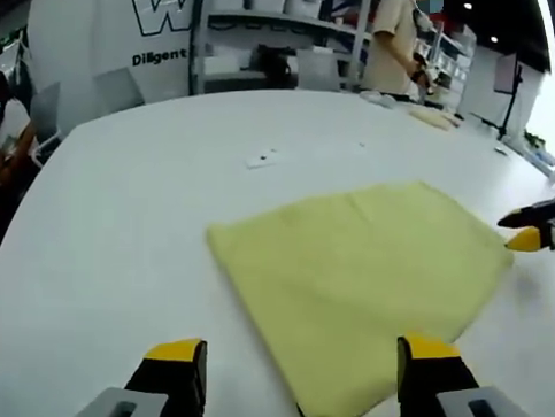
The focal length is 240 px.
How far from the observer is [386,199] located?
12.28 inches

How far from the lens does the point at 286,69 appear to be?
6.130 feet

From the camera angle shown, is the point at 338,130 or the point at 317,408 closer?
the point at 317,408

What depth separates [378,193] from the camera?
32.3 centimetres

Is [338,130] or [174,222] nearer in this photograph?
[174,222]

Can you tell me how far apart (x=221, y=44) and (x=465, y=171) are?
2.400 m

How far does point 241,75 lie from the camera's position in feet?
5.767

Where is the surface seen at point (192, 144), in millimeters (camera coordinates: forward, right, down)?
(423, -158, -120)

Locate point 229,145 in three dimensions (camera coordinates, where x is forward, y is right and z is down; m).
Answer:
(0.421, -0.087, -0.113)

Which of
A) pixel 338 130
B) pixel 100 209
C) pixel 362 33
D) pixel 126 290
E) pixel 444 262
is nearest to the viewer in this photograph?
pixel 126 290

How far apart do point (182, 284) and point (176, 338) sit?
5.0 cm

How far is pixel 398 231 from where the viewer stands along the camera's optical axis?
25.9 centimetres

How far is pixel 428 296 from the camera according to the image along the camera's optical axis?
0.187 metres

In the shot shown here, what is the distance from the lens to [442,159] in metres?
0.507

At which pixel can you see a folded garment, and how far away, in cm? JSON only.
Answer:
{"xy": [360, 273], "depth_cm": 20.6}

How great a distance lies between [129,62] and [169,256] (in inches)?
94.52

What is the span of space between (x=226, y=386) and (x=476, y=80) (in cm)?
530.6

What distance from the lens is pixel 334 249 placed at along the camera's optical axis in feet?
0.749
